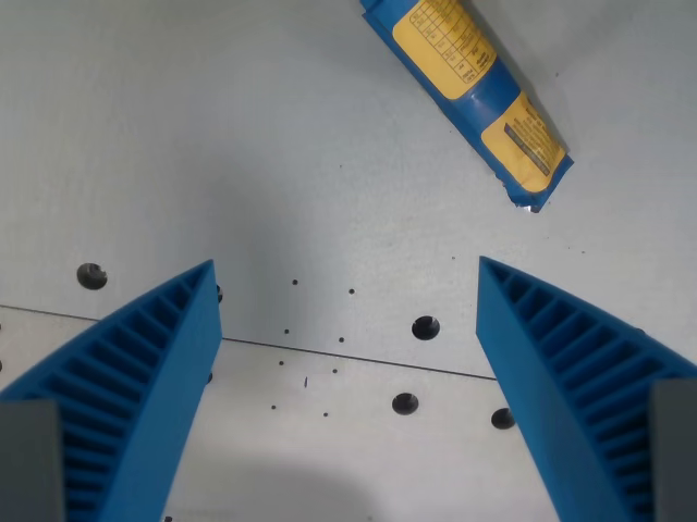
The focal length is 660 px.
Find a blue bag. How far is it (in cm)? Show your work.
Location: (471, 87)
Edge pixels: (442, 111), (503, 62)
Size in pixels = √((503 − 442)² + (111 − 62)²) = 78 px
Real size ≈ 3.8 cm
Distance from the camera = focal length × real size ÷ size in pixels = 660 × 3.8 ÷ 78 = 32.2 cm
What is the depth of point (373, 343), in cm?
42.8
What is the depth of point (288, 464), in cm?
47.1
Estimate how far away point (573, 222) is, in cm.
39.2
